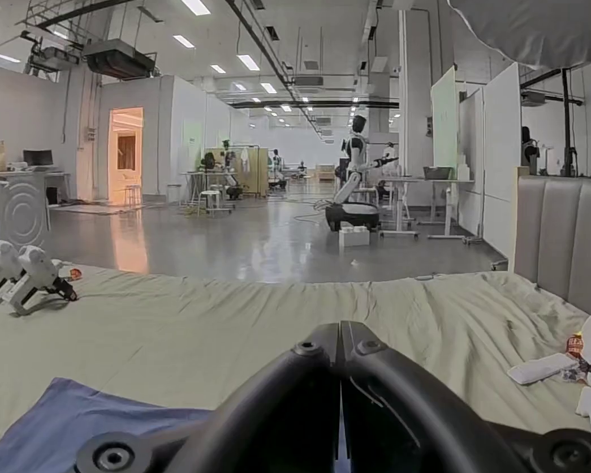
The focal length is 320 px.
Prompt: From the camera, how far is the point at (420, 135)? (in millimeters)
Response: 5277

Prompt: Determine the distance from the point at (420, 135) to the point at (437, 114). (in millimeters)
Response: 1411

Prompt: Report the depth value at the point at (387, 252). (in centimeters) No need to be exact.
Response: 320

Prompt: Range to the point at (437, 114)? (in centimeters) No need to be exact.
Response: 390

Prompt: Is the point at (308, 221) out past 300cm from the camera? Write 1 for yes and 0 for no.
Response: 1

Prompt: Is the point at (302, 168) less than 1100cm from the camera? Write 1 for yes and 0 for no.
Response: 1

